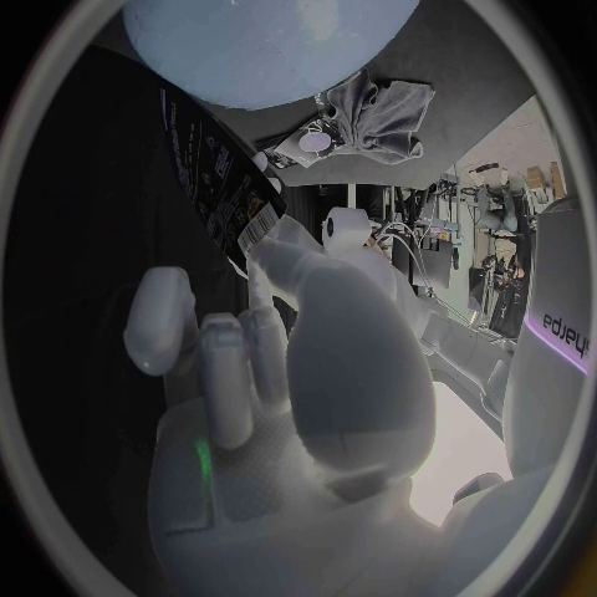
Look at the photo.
camera depth of the spot at pixel column 295, row 113 (millimetres): 277
depth to the spot at pixel column 376, row 142 (millimetres): 311
the spot at pixel column 315, row 118 z-depth (millimetres): 280
the spot at pixel column 376, row 142 / the spot at pixel column 315, row 118 distance (millimetres): 157
